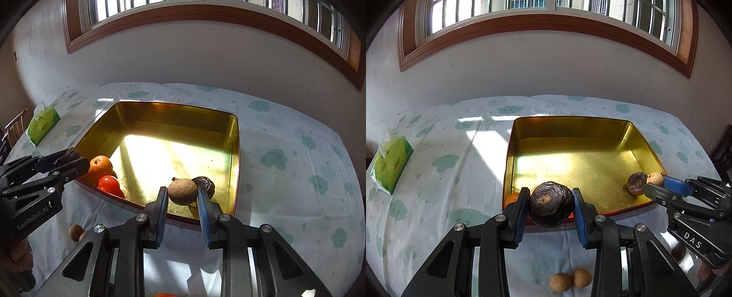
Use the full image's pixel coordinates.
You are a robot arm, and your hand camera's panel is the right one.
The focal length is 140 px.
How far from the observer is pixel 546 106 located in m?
0.363

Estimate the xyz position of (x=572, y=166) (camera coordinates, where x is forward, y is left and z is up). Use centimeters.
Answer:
(23.2, -3.7, -2.0)

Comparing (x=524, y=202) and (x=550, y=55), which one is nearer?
(x=524, y=202)

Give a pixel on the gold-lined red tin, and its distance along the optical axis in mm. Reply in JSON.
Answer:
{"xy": [572, 127], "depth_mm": 265}

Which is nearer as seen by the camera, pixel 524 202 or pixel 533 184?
pixel 524 202

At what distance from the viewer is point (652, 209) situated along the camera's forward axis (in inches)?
6.87

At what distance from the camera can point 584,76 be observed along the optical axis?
47.7 centimetres

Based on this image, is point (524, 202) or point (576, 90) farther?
point (576, 90)

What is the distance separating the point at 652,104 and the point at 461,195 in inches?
32.38

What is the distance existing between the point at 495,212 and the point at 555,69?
1.633 feet

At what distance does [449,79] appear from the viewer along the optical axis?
1.404ft

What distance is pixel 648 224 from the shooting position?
0.158m

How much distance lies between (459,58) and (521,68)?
269 mm

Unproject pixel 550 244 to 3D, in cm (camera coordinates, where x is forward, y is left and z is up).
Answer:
(14.7, -0.1, -10.9)

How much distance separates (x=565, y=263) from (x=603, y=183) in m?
0.135

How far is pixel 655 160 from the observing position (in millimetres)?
189

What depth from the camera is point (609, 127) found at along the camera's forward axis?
269mm

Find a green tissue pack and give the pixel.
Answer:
[390,160]

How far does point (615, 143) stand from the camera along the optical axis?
27.6 cm

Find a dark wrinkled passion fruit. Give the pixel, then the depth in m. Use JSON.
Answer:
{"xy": [551, 203], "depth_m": 0.096}
